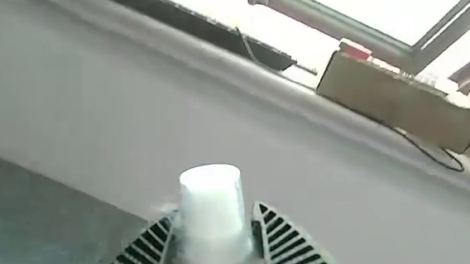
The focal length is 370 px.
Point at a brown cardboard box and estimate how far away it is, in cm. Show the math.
Position in the image: (402, 103)
Opposite edges: (391, 125), (410, 79)
Apparent size = sqrt((410 - 391)**2 + (125 - 79)**2) = 50 px
Actual size ~ 5.3 cm
Depth = focal length * actual size / apparent size = 370 * 5.3 / 50 = 39.2 cm
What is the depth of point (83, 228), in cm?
48.5
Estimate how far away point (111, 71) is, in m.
0.472
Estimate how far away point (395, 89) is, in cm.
40.2
